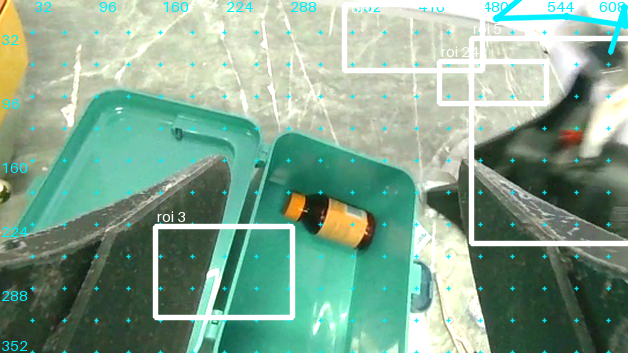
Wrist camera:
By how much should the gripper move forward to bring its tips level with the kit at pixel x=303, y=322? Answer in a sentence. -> Projected onto the approach axis, the distance from the fingertips to the kit at pixel x=303, y=322 comes to 0.06 m.
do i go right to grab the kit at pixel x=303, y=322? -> No
